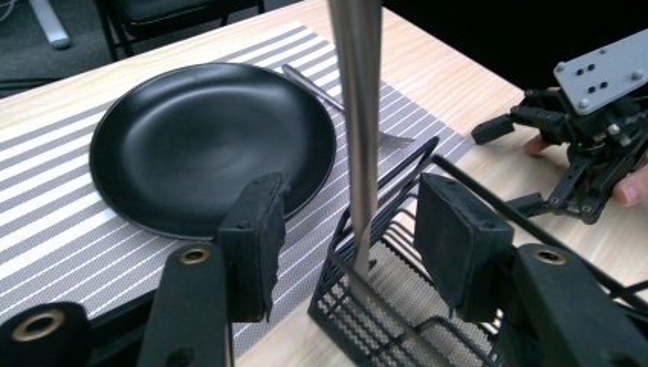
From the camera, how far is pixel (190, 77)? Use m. Maybe 0.342m.
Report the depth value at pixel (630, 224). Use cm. That's 32.3cm.
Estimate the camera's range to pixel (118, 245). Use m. That's 0.256m.
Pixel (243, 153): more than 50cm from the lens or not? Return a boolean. False
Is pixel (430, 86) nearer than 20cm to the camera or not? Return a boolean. False
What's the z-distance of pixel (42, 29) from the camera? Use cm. That's 138.9cm.
